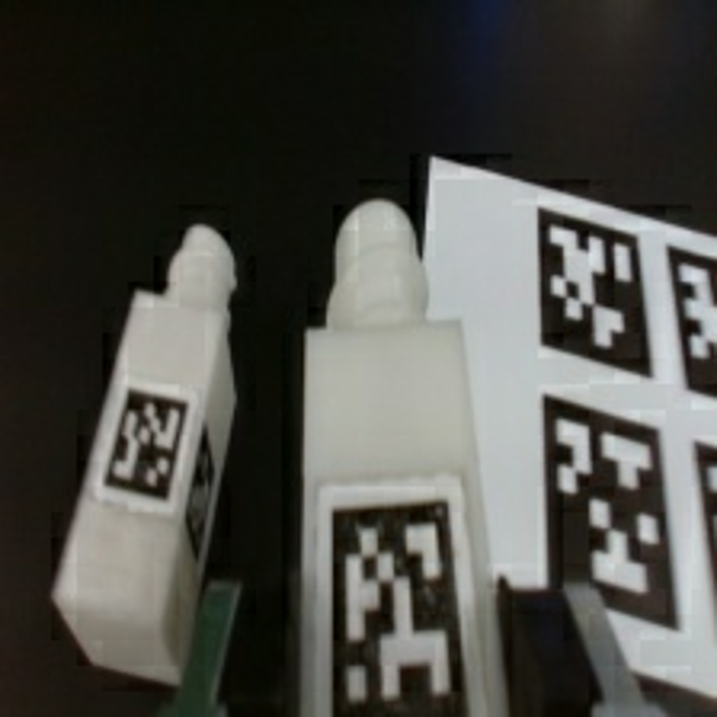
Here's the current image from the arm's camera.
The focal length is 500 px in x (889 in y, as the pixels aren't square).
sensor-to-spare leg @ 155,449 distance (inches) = 6.1
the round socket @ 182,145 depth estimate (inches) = not found
